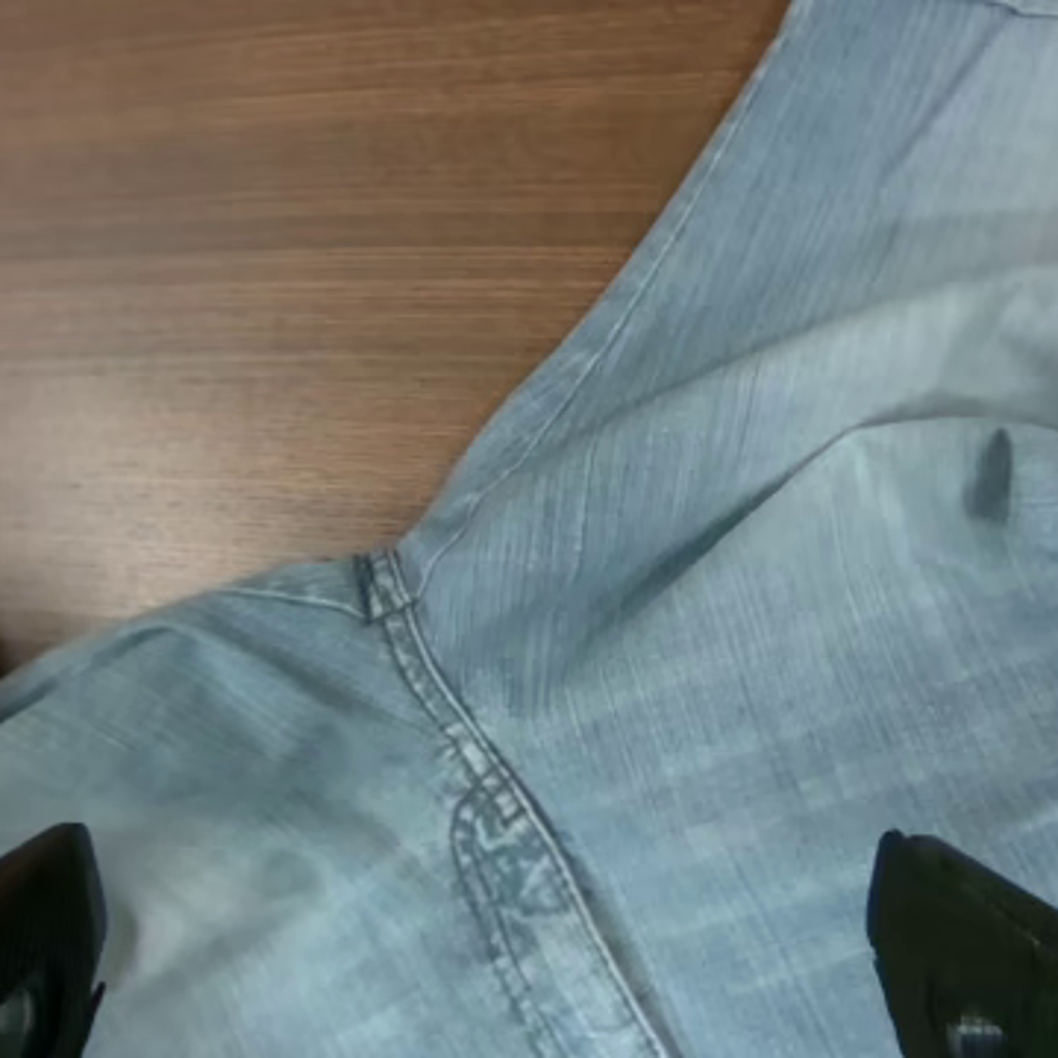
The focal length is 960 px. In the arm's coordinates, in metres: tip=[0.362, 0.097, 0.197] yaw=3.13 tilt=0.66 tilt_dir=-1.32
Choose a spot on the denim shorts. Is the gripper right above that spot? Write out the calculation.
Denim shorts: pixel (803, 601)
Where the gripper would land: (637, 772)
Error right in the picture ≈ 0.052 m
Error up in the picture ≈ 0.053 m
Picture right, in the arm's axes = (cos(yaw), sin(yaw)) = (cos(3.13), sin(3.13)) = (-1.000, 0.012)
Picture up, in the arm's axes = (-sin(yaw), cos(yaw)) = (-0.012, -1.000)
Move = error right * picture right + error up * picture up = 0.052 * (-1.000, 0.012) + 0.053 * (-0.012, -1.000) = (-0.053, -0.052) m
New position = tip + move = (0.362, 0.097) + (-0.053, -0.052) = (0.309, 0.045) m
Length of the move = sqrt((-0.053)^2 + (-0.052)^2) = 0.074 m
Lined up (within 0.02 m)? 0.074 >= 0.02, so no
